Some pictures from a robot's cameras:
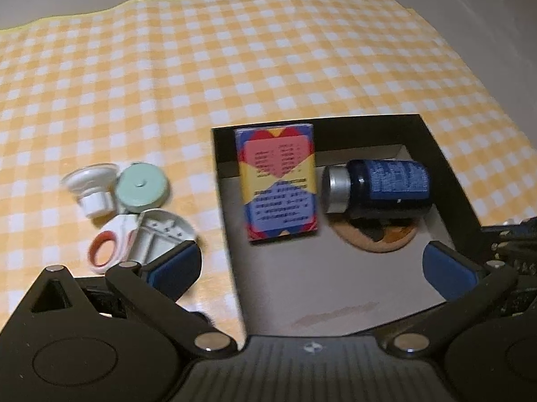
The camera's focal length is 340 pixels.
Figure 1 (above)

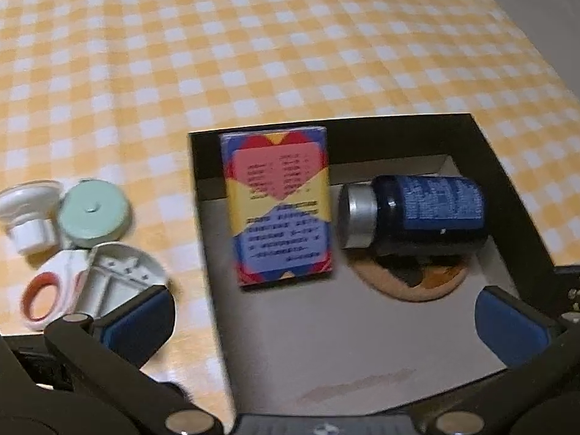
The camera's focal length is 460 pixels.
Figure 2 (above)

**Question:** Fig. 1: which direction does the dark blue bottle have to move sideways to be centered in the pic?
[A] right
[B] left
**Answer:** B

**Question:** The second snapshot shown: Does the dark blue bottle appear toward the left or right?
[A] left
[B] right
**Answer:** B

